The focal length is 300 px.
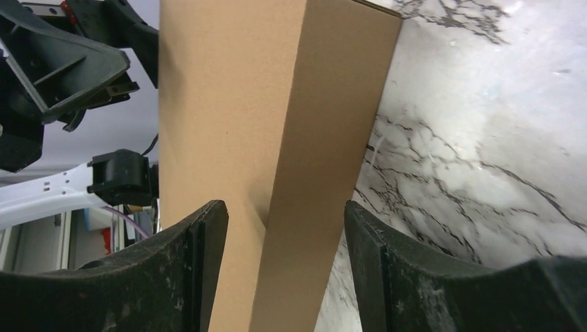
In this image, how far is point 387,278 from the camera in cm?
7.6

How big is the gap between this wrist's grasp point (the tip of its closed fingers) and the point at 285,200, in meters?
0.004

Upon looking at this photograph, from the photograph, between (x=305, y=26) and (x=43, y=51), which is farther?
(x=43, y=51)

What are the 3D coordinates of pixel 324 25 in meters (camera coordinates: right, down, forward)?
(0.012, -0.059, 0.124)

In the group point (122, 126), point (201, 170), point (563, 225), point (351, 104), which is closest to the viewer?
point (563, 225)

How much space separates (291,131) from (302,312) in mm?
136

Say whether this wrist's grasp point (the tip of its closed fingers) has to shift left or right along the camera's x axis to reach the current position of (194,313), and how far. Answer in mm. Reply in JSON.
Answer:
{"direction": "left", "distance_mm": 28}

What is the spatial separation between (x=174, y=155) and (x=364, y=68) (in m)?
0.204

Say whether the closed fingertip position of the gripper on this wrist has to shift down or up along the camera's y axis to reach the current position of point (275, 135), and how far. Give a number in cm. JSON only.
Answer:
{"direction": "up", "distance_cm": 3.4}

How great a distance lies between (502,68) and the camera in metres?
0.112

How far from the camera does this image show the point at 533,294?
0.034m

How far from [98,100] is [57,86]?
3.9 cm

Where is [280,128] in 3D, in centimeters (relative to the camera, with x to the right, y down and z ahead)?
(-0.7, -1.8, 13.6)

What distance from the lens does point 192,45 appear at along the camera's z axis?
22.0 cm

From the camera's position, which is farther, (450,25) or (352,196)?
(352,196)

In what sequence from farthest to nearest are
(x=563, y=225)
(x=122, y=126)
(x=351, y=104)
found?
1. (x=122, y=126)
2. (x=351, y=104)
3. (x=563, y=225)

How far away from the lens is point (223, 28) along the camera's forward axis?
17.4cm

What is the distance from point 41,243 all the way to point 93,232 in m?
0.378

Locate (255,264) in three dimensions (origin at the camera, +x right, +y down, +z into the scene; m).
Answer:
(-0.022, 0.053, 0.163)

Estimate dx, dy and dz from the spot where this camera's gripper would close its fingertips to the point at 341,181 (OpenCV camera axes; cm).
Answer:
(3.2, -1.1, 2.4)

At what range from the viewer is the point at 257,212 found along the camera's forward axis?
0.517 feet

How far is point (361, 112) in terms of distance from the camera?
0.160 metres

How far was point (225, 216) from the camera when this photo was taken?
0.470ft

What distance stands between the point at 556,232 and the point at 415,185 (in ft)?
0.186

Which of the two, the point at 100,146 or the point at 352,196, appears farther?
the point at 100,146

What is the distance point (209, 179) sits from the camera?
0.210 metres

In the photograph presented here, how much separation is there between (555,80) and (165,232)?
0.458 feet
